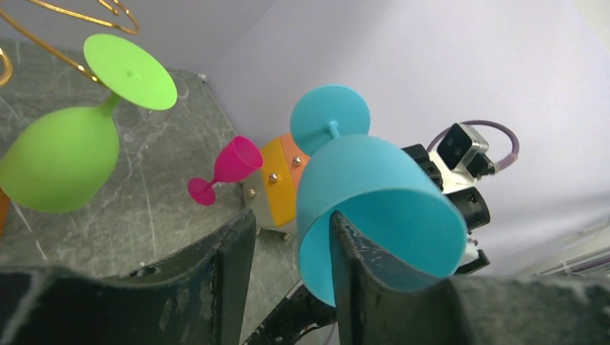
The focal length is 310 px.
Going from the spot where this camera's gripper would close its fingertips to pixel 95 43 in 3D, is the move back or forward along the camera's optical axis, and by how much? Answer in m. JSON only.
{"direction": "forward", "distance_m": 0.083}

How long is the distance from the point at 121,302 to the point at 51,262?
51.2cm

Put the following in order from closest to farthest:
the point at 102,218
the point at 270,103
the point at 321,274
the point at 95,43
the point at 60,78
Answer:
the point at 321,274, the point at 95,43, the point at 102,218, the point at 60,78, the point at 270,103

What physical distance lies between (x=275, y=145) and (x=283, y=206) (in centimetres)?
16.7

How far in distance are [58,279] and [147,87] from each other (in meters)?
0.259

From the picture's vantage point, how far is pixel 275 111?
0.975 metres

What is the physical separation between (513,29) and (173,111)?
850 millimetres

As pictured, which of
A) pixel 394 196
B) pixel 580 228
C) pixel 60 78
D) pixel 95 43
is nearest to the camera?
pixel 394 196

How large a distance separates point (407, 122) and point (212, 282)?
830 millimetres

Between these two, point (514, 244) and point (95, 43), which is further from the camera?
point (514, 244)

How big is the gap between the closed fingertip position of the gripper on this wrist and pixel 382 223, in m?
0.077

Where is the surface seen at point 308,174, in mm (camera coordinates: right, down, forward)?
(3, 0, 178)

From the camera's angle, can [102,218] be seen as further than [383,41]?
No

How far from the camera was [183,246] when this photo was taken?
0.606 metres

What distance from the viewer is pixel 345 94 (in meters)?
0.272

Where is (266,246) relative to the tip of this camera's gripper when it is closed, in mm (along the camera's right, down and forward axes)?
(-91, 167, 649)

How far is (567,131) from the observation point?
0.713 metres

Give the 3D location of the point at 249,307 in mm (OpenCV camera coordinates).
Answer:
(-114, 279, 651)

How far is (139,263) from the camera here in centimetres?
52.0

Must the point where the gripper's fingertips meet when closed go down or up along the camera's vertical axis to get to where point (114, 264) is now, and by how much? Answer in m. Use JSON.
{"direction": "down", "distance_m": 0.125}

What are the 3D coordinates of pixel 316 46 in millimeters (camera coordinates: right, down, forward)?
(34, -369, 891)

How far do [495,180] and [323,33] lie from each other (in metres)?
0.610

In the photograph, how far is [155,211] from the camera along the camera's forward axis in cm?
60.0

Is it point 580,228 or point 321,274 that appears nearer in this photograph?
point 321,274

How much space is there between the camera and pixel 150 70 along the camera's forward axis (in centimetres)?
26.8

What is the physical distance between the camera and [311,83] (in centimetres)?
91.4

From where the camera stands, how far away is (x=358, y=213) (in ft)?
0.674
